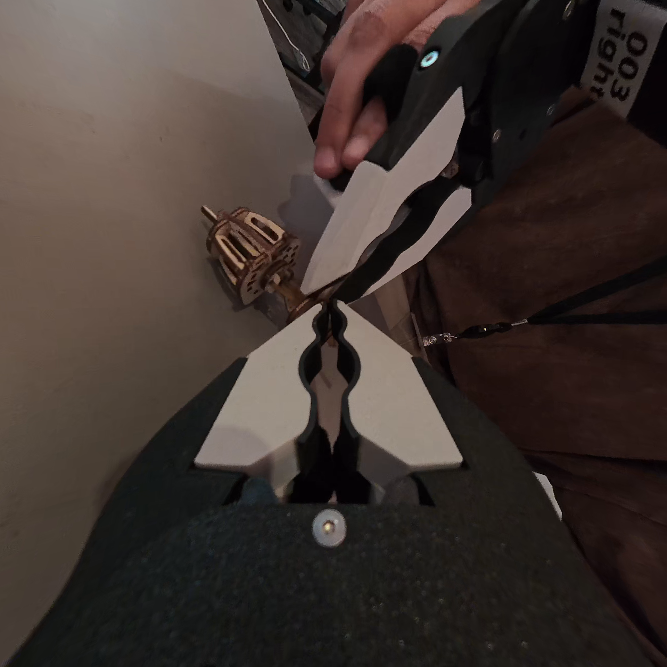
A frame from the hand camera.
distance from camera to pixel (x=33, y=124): 12 cm
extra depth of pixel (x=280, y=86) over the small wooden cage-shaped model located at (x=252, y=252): 15 cm
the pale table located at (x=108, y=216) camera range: 13 cm
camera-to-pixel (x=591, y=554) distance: 27 cm
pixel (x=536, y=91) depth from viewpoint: 13 cm
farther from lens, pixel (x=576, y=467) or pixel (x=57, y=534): Pixel (x=576, y=467)
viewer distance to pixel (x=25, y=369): 10 cm
